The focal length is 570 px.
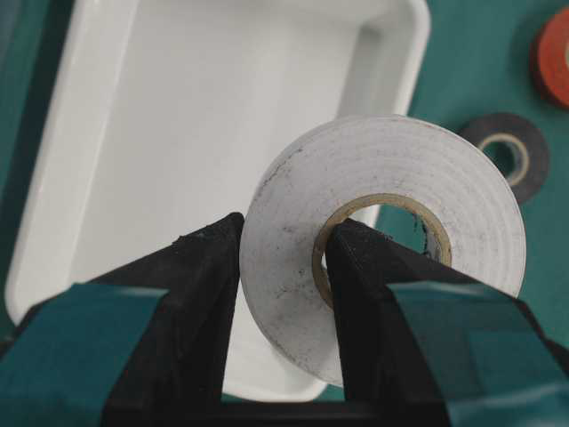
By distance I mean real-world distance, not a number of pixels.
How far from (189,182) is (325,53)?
0.441ft

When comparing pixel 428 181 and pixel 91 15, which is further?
pixel 91 15

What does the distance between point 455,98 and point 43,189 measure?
0.959ft

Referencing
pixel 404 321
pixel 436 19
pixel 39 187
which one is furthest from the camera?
pixel 436 19

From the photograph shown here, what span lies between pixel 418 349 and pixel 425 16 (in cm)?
32.4

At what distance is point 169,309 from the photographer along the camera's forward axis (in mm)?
92

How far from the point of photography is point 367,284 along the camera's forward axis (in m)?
0.10

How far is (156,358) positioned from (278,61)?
1.142ft

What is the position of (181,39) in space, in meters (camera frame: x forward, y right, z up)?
(0.403, -0.068, 0.121)

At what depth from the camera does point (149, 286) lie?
102 millimetres

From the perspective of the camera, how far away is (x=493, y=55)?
0.40m

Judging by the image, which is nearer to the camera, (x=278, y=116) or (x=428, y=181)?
(x=428, y=181)

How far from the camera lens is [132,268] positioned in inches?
4.38

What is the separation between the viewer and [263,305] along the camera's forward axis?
0.484ft

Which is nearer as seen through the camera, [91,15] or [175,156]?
[91,15]

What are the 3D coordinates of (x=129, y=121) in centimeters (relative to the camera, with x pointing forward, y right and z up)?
(40.6, -10.6, 6.3)

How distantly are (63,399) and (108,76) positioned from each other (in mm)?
359

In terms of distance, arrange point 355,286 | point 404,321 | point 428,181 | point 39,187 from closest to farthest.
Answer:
point 404,321 < point 355,286 < point 428,181 < point 39,187

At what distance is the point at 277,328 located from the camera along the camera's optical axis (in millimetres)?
149

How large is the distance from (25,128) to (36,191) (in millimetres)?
64

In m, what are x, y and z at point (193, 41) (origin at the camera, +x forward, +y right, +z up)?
(0.403, -0.059, 0.120)

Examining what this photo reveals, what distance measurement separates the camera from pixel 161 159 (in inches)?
16.08

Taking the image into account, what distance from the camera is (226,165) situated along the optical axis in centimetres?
40.7
